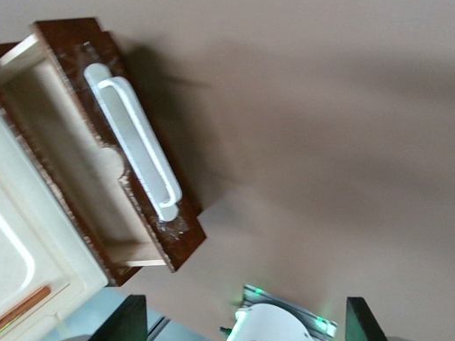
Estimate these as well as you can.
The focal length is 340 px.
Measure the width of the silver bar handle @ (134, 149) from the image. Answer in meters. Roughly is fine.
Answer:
About 0.04 meters across.
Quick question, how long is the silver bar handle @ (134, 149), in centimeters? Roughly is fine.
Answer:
Roughly 22 centimeters at its longest.
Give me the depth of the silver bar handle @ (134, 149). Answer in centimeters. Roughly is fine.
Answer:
42 centimeters, roughly.
